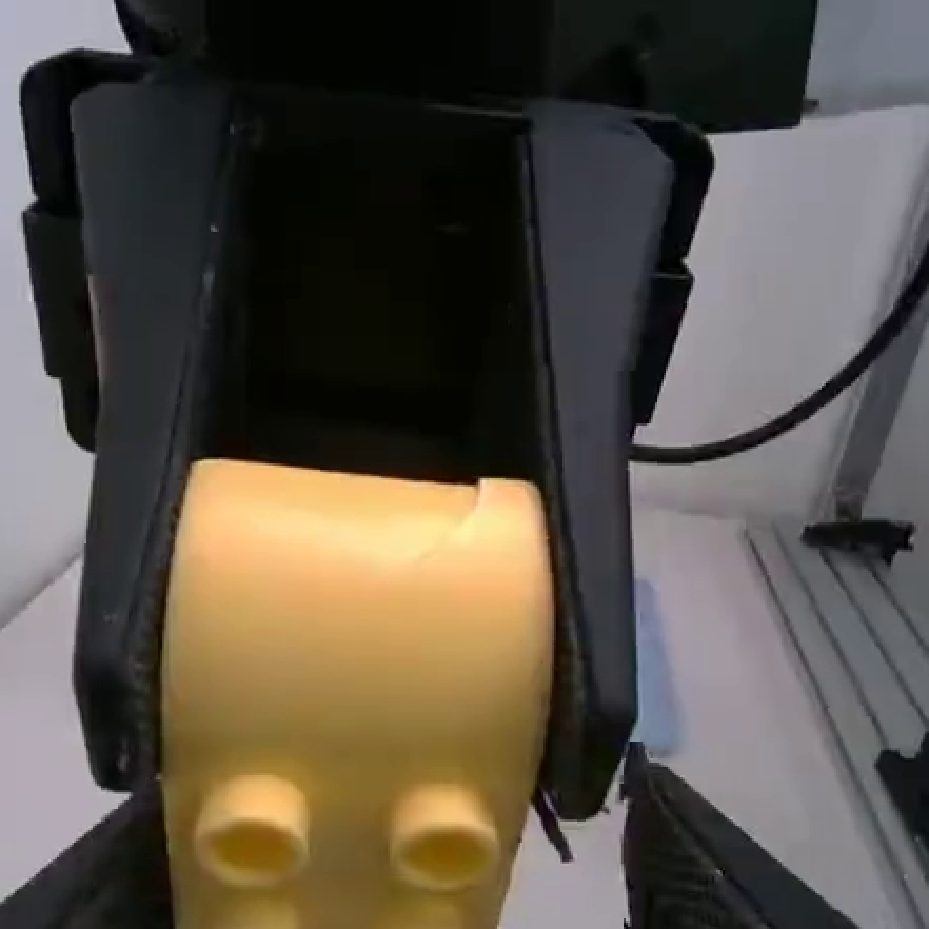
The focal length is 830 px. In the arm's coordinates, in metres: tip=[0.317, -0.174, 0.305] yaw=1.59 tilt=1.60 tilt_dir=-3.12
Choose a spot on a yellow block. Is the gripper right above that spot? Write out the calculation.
Yellow block: at (350, 677)
Spot straight below the gripper: (409, 812)
Gap right in the image ≈ -0.005 m
Gap up in the image ≈ -0.019 m, after correcting for the viewing angle (in raw pixels, the point is above the landing spot)
Image right, in the arm's axes = (cos(yaw), sin(yaw)) = (cos(1.59), sin(1.59)) = (-0.019, 1.000)
Image up, in the arm's axes = (-sin(yaw), cos(yaw)) = (-1.000, -0.019)
Move = gap right × image right + gap up × image up = -0.005 × (-0.019, 1.000) + (-0.019) × (-1.000, -0.019) = (0.019, -0.005) m
New position = tip + move = (0.317, -0.174) + (0.019, -0.005) = (0.336, -0.179) m
Distance to move = √(0.019² + (-0.005)²) = 0.01965 m
Lined up (within 0.02 m)? 0.01965 < 0.02, so yes
